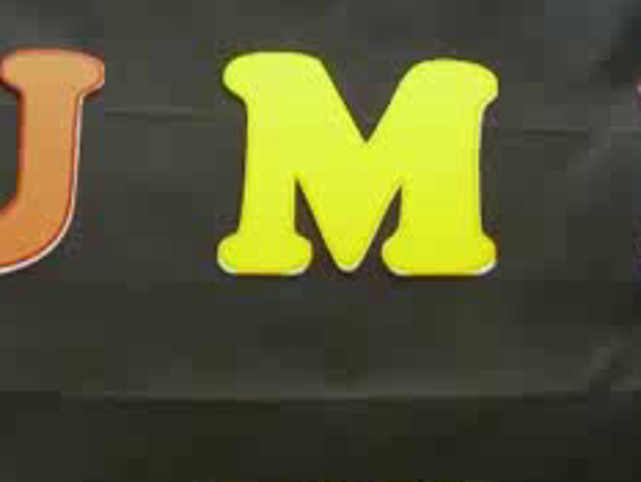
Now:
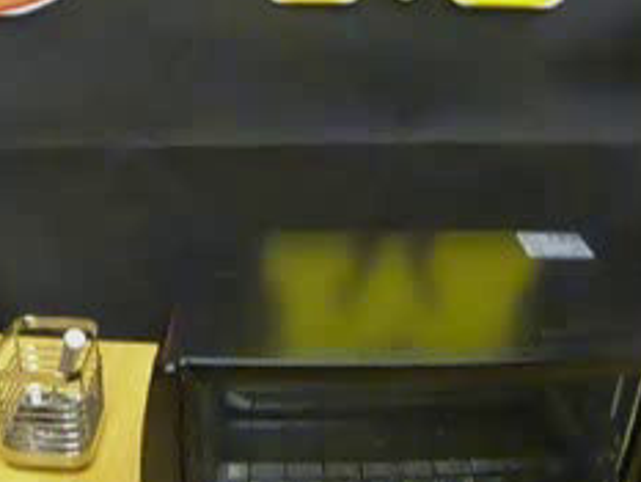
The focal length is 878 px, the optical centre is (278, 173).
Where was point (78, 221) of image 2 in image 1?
[47, 464]
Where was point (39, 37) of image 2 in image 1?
[17, 295]
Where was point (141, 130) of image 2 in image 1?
[105, 379]
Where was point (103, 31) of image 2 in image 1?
[74, 292]
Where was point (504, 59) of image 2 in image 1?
[441, 319]
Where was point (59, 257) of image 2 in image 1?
out of view
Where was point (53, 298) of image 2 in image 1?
out of view
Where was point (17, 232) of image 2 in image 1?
out of view
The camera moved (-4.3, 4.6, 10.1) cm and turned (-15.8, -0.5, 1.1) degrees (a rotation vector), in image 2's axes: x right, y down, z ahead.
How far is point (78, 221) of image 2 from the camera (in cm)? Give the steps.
Match in image 1: (47, 464)
Lens distortion: too large to triangulate
Depth ≈ 86.0 cm
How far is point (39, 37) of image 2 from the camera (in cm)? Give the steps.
Match in image 1: (17, 295)
Lens distortion: too large to triangulate
Depth ≈ 82.2 cm
